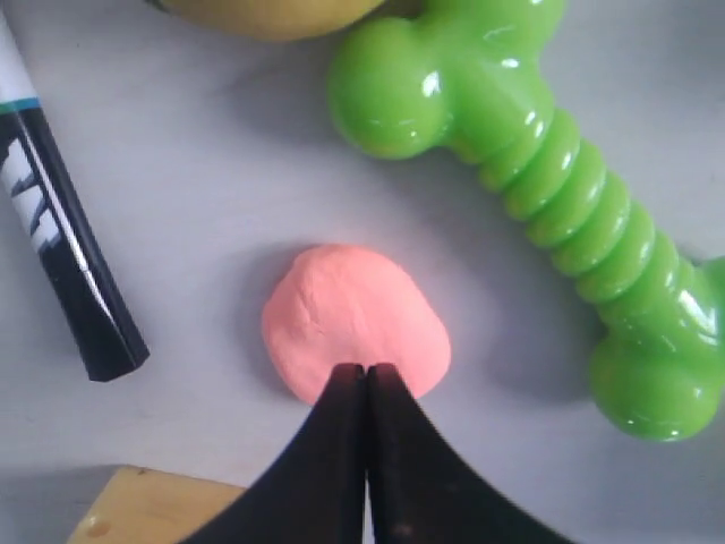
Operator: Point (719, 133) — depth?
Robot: Its depth is about 14.7 centimeters.
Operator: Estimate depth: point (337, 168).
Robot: Around 15.3 centimeters.
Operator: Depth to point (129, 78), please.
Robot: Looks like 14.8 centimeters.
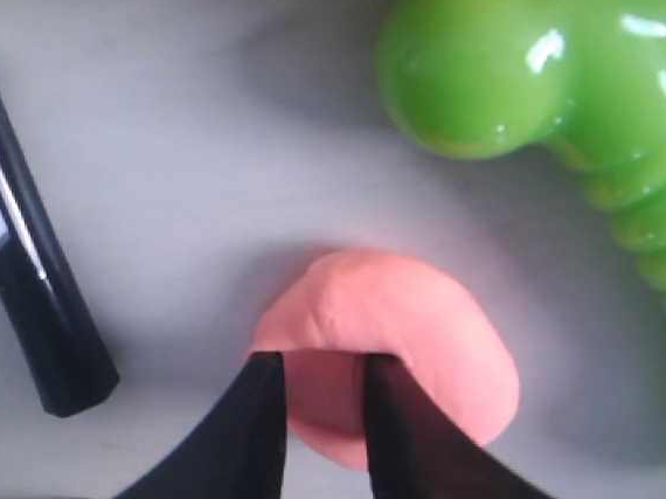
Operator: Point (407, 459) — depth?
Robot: Its depth is about 8.0 centimeters.
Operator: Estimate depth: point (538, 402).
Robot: Around 13.8 centimeters.
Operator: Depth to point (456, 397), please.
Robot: Looks like 11.8 centimeters.
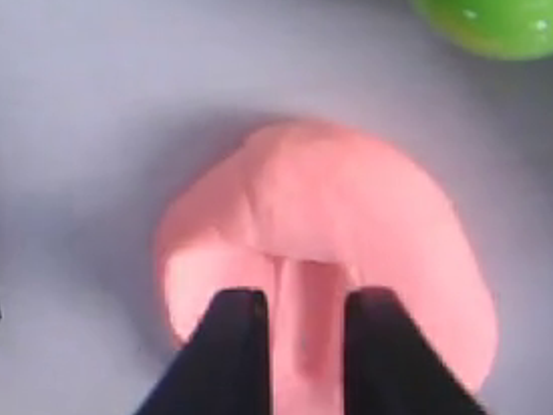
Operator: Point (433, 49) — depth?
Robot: Its depth is about 15.3 centimeters.
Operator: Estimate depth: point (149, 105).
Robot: Around 16.1 centimeters.
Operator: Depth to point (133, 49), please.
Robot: Looks like 15.8 centimeters.
